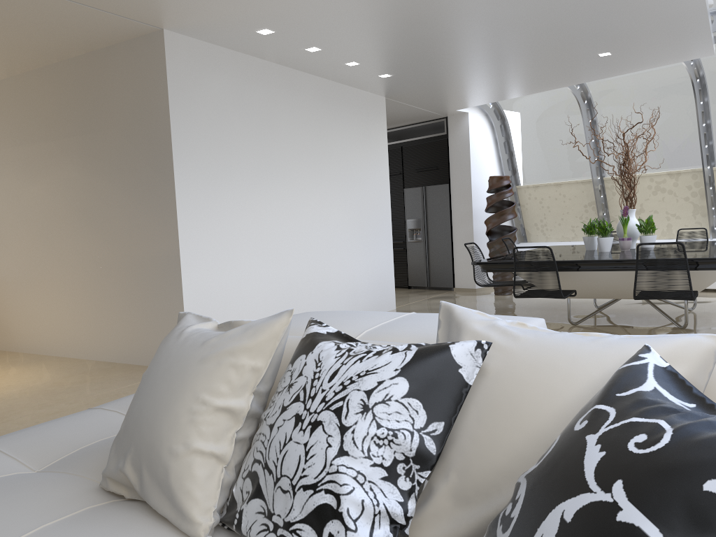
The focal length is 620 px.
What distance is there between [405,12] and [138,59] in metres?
2.32

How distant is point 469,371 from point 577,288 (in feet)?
17.2

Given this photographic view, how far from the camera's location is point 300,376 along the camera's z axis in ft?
4.60

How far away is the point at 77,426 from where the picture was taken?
226cm

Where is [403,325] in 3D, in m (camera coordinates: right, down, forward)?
(0.14, 0.18, 1.91)

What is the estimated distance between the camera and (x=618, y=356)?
1.20 metres

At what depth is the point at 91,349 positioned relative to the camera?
19.9 feet

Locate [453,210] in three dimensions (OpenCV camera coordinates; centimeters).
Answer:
(159, -97, 1033)

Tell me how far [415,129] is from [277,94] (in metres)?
5.32

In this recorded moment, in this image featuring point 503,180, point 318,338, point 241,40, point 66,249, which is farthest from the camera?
point 503,180

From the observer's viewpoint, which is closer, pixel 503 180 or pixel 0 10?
pixel 0 10

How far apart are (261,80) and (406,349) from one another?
545 centimetres

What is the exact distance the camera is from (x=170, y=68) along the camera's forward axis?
525 centimetres

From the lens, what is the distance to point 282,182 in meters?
6.51

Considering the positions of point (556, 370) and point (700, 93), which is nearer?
point (556, 370)

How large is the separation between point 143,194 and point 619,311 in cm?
545

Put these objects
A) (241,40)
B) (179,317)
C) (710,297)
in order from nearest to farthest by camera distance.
(179,317), (241,40), (710,297)

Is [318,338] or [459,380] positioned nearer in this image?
[459,380]

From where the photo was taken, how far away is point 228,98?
19.2 feet

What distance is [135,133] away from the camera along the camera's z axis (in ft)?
18.0

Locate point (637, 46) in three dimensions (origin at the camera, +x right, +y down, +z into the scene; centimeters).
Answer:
(295, -234, 654)

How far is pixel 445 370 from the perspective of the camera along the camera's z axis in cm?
126

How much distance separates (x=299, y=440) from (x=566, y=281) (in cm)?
526
